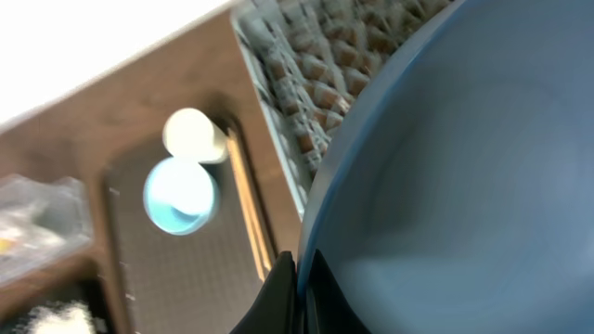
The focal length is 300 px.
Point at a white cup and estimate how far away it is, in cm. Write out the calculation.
Pixel: (195, 139)
Edges: (190, 160), (203, 113)
Size in pixels = sqrt((203 - 190)^2 + (160 - 113)^2) = 49 px
Physical size ≈ 7.2 cm
Depth = focal length * physical size / size in pixels = 300 * 7.2 / 49 = 44.1 cm
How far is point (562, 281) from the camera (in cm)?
14.1
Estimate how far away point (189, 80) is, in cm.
57.1
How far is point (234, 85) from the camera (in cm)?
54.4
